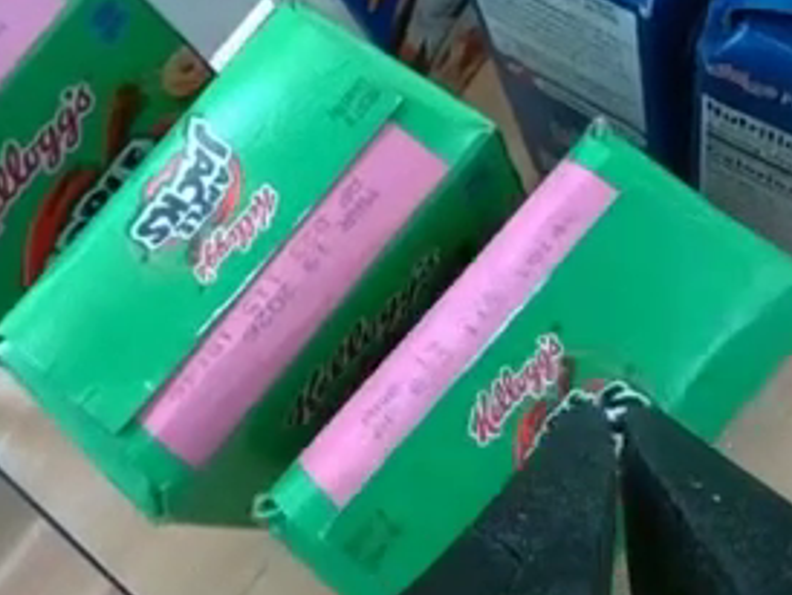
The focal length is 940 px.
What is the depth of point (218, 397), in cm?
12.6
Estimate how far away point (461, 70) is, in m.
0.264
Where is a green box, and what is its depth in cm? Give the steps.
Pixel: (322, 197)
Endpoints: (93, 459), (423, 80)
Size in the image = √((423 - 93)² + (459 - 80)²) = 503 px
True size ≈ 7.1 cm
Depth = focal length · true size / size in the image = 940 · 7.1 / 503 = 13.3 cm
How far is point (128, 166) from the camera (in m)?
0.183
